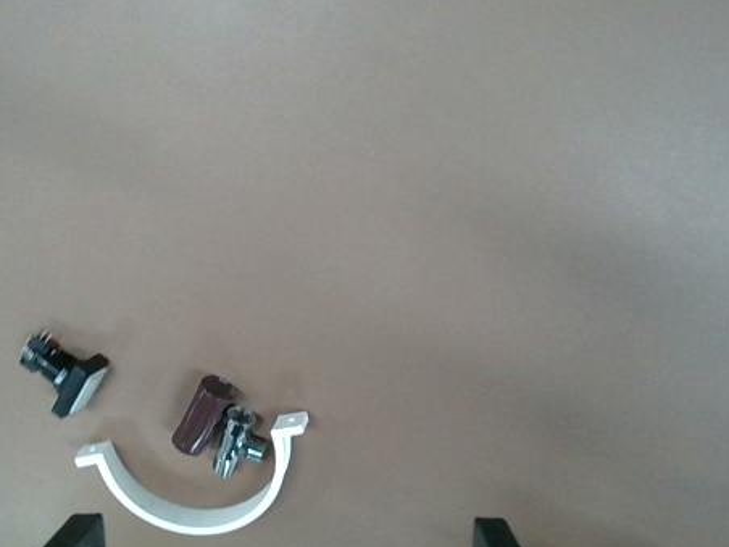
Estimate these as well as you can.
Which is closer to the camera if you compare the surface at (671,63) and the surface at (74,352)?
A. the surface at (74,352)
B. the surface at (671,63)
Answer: B
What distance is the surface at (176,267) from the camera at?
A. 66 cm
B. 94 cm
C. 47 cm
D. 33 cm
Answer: C
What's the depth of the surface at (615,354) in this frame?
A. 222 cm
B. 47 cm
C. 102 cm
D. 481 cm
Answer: B
